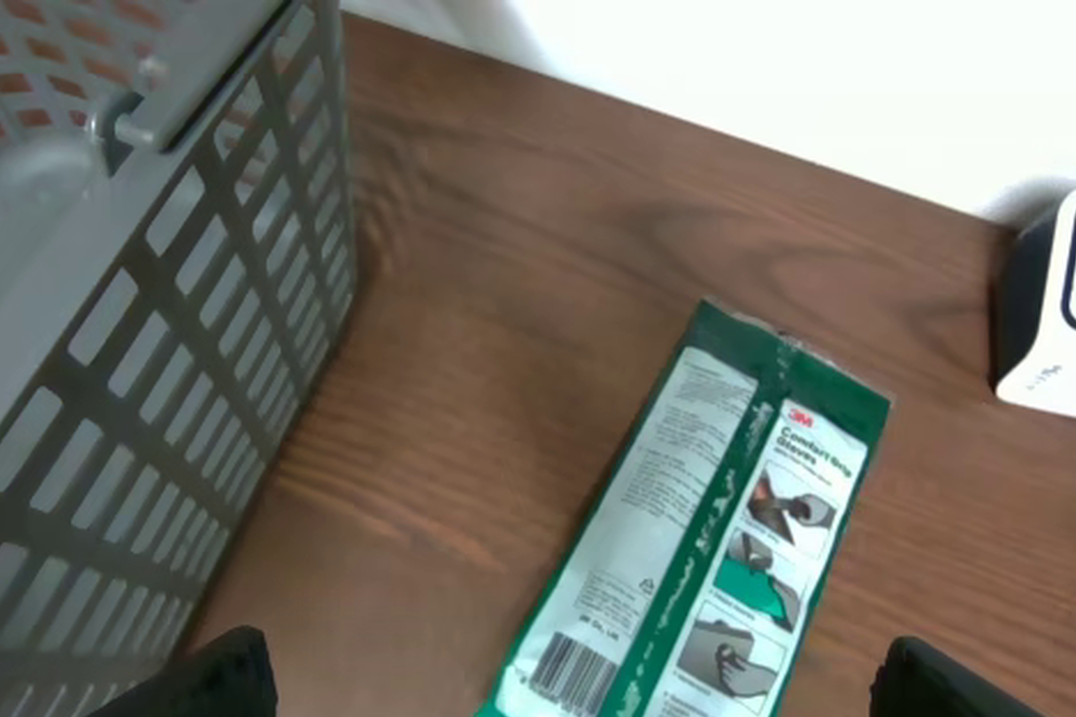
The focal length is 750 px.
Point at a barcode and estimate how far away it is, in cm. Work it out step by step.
Pixel: (571, 679)
Opposite edges: (541, 661), (605, 693)
Span in the image = √((605 − 541)² + (693 − 661)²) = 72 px
Real span ≈ 3.5 cm
Depth = focal length × real span / span in the image = 750 × 3.5 / 72 = 36.5 cm
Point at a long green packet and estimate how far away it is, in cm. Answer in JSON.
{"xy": [628, 711], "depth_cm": 36.1}
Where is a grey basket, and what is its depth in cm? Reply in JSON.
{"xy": [81, 444], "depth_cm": 20.0}
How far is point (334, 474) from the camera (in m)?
0.42
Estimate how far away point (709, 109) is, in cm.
53.3
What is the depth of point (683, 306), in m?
0.49
